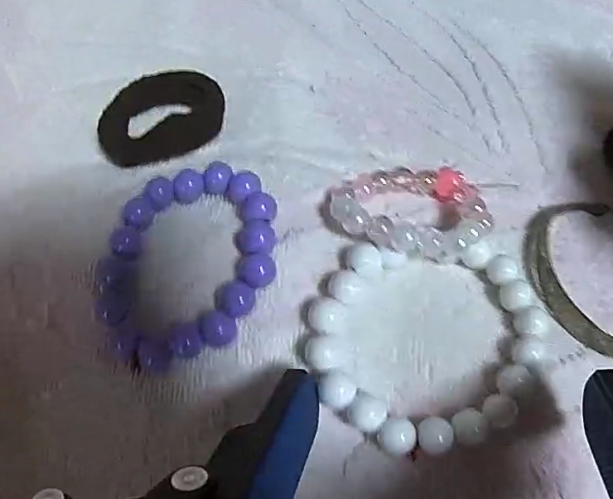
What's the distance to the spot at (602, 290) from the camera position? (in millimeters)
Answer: About 147 mm.
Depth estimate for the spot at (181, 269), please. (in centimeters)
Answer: I'd say 14.1 cm.
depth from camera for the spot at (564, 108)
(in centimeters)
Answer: 19.8 cm from the camera.
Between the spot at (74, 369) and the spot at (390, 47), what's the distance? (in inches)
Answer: About 6.9 in, straight-line.
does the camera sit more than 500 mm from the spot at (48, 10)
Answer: no
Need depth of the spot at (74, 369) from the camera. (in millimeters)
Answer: Its depth is about 124 mm.
